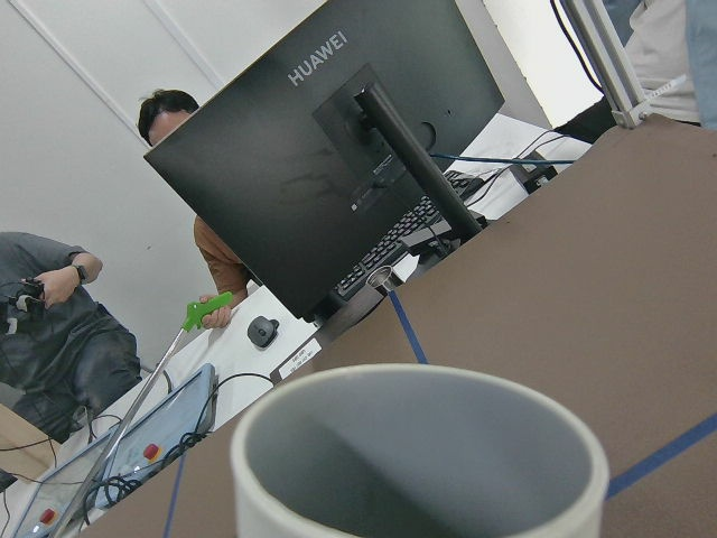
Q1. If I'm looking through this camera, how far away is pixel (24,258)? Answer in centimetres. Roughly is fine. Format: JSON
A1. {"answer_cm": 176}

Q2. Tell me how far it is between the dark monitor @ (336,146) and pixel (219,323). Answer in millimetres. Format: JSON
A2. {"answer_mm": 773}

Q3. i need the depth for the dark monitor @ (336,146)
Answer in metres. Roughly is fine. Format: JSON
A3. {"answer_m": 0.76}

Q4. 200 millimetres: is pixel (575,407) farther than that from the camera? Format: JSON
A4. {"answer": true}

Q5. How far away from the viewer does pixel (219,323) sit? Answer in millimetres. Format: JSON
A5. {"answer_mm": 1372}

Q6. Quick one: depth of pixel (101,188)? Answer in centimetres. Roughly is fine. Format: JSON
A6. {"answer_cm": 246}

